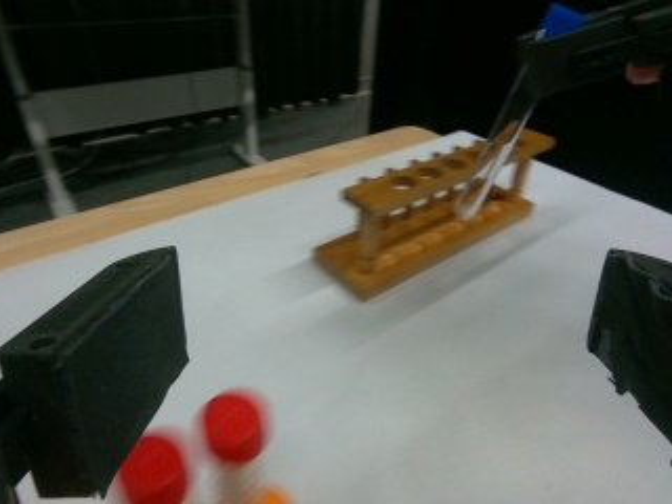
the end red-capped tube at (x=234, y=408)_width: 1.8 cm
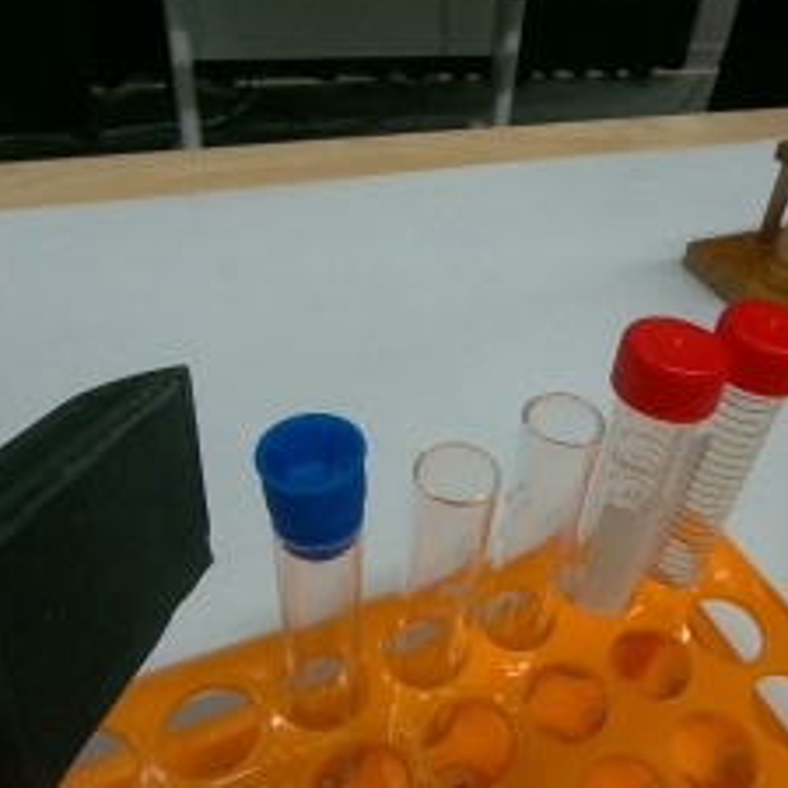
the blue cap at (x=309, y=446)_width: 1.5 cm
